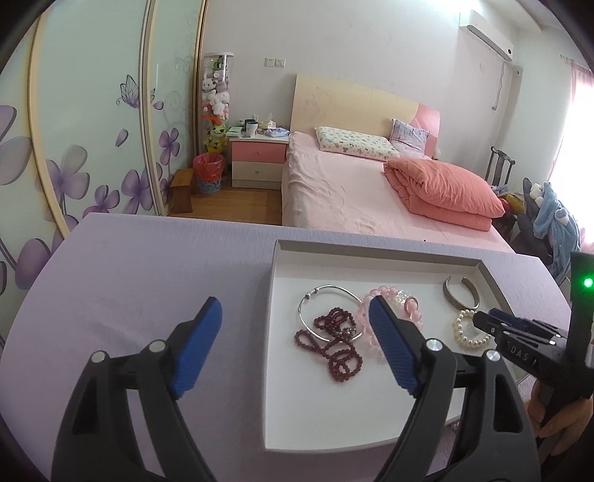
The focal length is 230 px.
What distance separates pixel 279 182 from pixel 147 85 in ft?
4.26

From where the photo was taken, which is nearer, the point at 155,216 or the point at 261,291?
the point at 261,291

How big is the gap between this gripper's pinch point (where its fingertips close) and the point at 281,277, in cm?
12.1

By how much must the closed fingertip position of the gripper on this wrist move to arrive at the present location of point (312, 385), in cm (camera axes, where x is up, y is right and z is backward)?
(-8.6, 1.3, -3.4)

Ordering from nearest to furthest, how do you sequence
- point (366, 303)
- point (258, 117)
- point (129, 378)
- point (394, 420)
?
1. point (129, 378)
2. point (394, 420)
3. point (366, 303)
4. point (258, 117)

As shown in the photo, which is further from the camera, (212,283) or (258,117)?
(258,117)

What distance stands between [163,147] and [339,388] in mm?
1676

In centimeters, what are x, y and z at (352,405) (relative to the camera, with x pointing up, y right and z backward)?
(-13.8, 4.8, -15.2)

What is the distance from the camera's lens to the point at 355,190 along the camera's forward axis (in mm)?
1167

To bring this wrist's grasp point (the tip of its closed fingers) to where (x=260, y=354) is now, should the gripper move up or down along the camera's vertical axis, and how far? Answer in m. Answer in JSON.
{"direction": "down", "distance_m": 0.066}

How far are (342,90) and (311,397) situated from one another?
210.4 centimetres

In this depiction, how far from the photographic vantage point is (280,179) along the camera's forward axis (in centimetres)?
186.2

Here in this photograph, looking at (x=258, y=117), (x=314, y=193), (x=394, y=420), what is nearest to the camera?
(x=394, y=420)

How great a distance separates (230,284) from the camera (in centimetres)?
23.8

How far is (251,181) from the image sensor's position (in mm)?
1865

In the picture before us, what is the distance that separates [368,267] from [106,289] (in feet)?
1.07

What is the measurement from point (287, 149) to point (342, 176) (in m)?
0.66

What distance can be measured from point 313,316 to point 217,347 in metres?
0.10

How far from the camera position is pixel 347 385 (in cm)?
16.6

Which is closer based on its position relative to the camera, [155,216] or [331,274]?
[331,274]

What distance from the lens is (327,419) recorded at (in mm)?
141

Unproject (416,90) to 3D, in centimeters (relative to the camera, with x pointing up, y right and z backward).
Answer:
(148.4, 117.7, -163.4)

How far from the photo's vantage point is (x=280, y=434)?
12.7 cm

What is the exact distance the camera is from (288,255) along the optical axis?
0.26 meters

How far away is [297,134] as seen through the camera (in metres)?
1.79

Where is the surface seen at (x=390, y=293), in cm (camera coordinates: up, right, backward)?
(-6.0, 10.8, -24.3)

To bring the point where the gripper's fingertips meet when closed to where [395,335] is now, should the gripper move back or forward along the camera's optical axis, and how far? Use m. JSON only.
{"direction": "back", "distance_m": 0.048}
